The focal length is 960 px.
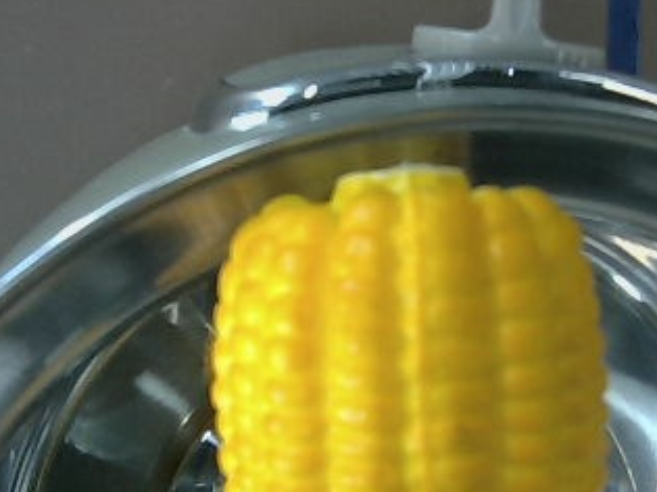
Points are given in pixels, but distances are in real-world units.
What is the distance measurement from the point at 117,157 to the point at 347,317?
179 mm

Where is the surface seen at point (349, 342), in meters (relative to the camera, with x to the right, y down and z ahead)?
(0.002, 0.011, 0.112)

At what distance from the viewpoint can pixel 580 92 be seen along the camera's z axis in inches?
6.20

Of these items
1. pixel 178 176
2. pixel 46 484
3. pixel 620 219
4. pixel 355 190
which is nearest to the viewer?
pixel 355 190

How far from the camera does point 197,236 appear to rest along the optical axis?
15.5 centimetres

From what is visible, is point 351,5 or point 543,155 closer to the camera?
point 543,155

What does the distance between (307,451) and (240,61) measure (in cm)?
18.2

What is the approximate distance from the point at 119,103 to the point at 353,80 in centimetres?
13.2

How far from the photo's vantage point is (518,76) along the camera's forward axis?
160 mm

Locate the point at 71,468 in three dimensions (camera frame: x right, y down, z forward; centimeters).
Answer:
(-5.9, 5.2, 22.2)

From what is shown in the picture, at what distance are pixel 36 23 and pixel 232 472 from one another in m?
0.185

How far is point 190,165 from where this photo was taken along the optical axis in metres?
0.148

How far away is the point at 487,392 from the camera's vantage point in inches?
4.36

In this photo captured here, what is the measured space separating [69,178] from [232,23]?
0.064m

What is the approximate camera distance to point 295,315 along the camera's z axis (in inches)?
4.50

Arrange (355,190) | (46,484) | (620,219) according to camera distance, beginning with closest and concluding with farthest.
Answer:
(355,190) < (620,219) < (46,484)

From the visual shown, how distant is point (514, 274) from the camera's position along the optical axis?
0.112 m

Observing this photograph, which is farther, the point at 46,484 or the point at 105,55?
the point at 105,55

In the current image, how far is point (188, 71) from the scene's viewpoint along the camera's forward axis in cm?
27.6

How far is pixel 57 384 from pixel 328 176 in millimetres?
59

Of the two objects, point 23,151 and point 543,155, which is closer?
point 543,155

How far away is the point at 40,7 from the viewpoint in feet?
0.885

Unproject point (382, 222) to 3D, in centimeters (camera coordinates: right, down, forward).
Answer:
(0.6, -0.3, 11.3)
